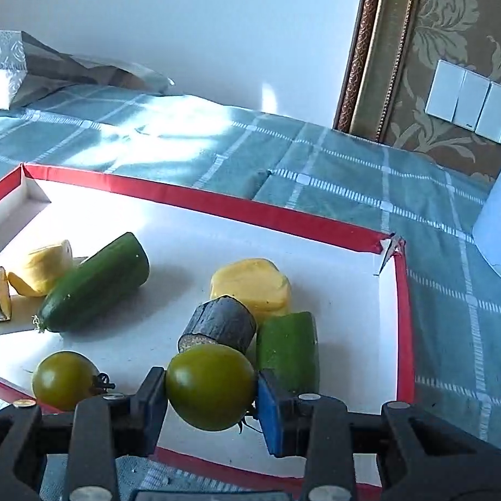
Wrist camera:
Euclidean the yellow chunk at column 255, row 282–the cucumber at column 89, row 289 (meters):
0.098
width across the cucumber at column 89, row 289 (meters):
0.031
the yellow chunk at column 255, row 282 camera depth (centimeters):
24.3
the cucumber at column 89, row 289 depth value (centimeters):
22.6
